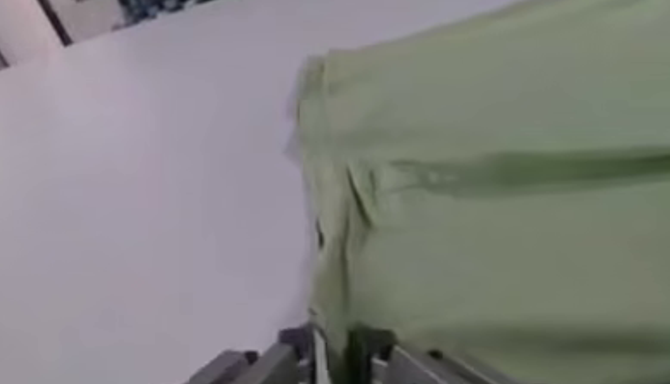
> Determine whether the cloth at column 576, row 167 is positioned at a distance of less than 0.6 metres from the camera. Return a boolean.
true
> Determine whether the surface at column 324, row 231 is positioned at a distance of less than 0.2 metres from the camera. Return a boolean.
false
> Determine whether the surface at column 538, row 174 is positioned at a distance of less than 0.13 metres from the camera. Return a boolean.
false
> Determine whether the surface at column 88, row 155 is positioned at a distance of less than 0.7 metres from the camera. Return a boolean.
true
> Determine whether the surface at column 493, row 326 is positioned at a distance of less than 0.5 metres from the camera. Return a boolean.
true
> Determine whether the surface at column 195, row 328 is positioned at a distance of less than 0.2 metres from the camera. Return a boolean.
false
